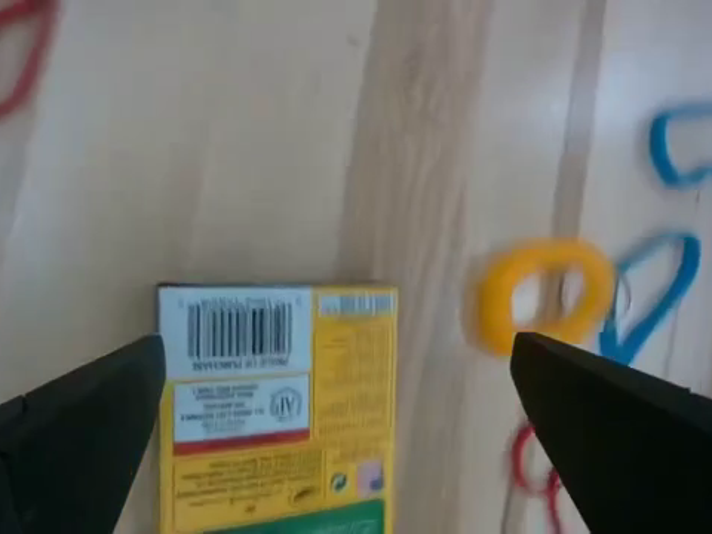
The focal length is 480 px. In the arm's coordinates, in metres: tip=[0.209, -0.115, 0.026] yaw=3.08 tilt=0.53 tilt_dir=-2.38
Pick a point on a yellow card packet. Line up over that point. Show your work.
Yellow card packet: pixel (267, 416)
Going straight down, the gripper lands at: (302, 342)
Offset right in the image ≈ -0.010 m
Offset up in the image ≈ -0.020 m
Image right, in the arm's axes = (cos(yaw), sin(yaw)) = (cos(3.08), sin(3.08)) = (-0.998, 0.062)
Image up, in the arm's axes = (-sin(yaw), cos(yaw)) = (-0.062, -0.998)
Move = offset right * image right + offset up * image up = -0.010 * (-0.998, 0.062) + (-0.020) * (-0.062, -0.998) = (0.011, 0.019) m
Goal = tip + move = (0.209, -0.115) + (0.011, 0.019) = (0.220, -0.096) m
Length of the move = sqrt(0.011^2 + 0.019^2) = 0.022 m
Lined up before moving (within 0.02 m)? 0.022 >= 0.02, so no
